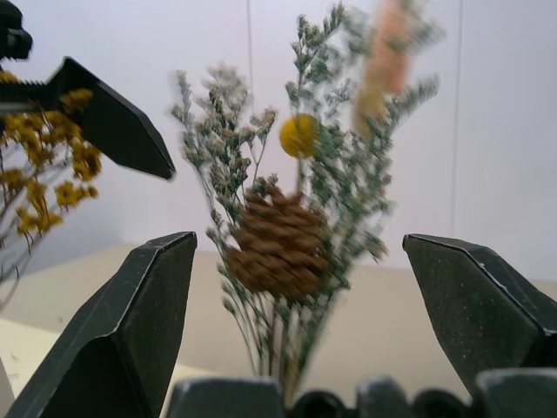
**Question:** Estimate depth: the surface at (34, 209). In cm, please. Use a full sentence.
**Answer:** The depth of the surface at (34, 209) is 19.8 cm.

**Question:** What distance separates the surface at (519, 91) from the camera, in cm? Use a full sentence.
**Answer:** Measured from the camera, the surface at (519, 91) is 55.0 cm away.

**Question:** I need to know which of the surface at (145, 297) and the surface at (520, 230) is farther from the camera. Use a full sentence.
**Answer:** Between the surface at (520, 230) and the surface at (145, 297), the one that lies farther from the camera is the surface at (520, 230).

